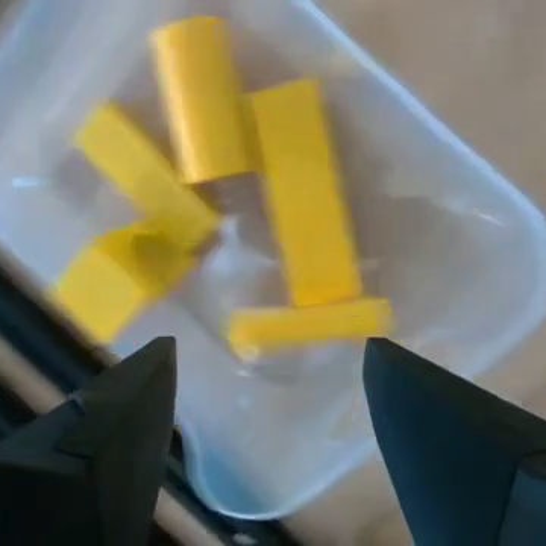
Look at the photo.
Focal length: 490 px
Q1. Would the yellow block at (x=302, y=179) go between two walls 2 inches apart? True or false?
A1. True

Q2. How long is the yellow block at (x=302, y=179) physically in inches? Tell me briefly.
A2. Roughly 3.5 inches.

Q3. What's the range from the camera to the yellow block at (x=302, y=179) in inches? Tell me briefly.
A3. About 7.9 inches.

